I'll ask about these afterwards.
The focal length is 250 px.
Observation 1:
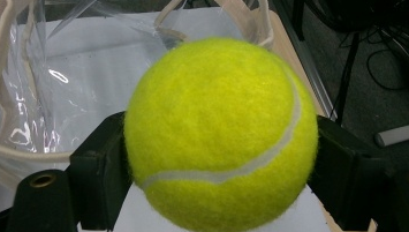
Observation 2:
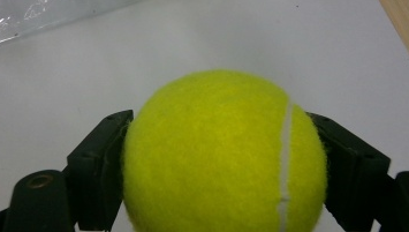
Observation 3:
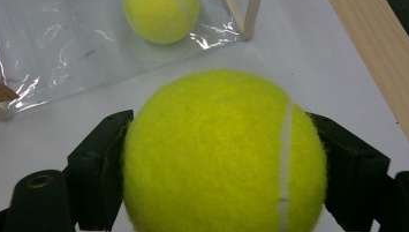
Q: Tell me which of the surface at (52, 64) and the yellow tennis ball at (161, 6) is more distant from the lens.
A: The surface at (52, 64)
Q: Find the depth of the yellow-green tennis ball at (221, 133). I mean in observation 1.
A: 0.065m
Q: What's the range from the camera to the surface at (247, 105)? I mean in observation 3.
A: 0.069m
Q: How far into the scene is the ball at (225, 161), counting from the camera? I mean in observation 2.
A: 0.060m
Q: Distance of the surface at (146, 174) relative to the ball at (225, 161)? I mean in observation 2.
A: 0.022m
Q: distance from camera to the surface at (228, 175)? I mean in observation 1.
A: 0.064m
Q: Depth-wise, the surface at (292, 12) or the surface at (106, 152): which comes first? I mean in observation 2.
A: The surface at (106, 152)
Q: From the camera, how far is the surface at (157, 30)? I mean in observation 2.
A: 0.213m
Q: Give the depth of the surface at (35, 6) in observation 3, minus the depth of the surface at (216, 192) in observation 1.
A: 0.176m
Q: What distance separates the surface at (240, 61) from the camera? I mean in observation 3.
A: 0.258m
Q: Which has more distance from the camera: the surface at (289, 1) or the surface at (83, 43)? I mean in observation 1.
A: The surface at (289, 1)
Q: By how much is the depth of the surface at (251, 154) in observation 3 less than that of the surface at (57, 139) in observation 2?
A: 0.123m
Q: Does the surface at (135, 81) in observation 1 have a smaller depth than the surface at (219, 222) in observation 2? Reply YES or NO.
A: NO
